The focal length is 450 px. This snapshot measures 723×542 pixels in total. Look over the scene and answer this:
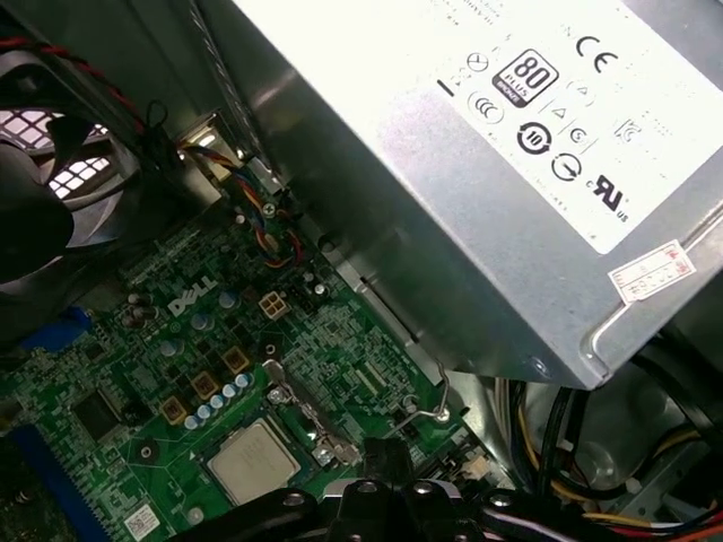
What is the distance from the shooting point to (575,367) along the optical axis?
0.079 meters

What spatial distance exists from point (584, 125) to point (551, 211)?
0.064 ft

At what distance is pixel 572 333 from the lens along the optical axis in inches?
3.15

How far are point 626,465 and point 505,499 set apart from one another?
0.528ft

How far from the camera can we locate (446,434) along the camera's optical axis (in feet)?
0.696

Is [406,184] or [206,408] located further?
[206,408]

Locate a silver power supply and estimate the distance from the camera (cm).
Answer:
[487, 171], 8.5 cm

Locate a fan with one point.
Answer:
[57,192]

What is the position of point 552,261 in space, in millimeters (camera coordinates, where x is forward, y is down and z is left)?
(82, -3, -35)

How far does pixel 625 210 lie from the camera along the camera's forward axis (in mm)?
84

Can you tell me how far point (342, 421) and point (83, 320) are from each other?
138 mm

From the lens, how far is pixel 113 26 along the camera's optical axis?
13.3 centimetres

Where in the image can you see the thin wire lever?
[435,413]

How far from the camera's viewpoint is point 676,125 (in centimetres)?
8.7

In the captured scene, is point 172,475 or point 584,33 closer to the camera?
point 584,33

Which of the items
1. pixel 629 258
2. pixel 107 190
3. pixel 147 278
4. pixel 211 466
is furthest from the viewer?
pixel 147 278

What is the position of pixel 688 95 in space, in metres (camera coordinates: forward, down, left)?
(0.088, -0.036, -0.065)

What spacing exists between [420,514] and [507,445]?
0.128 meters

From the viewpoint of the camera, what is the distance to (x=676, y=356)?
22.5cm

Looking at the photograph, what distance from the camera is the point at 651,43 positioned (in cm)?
9.0
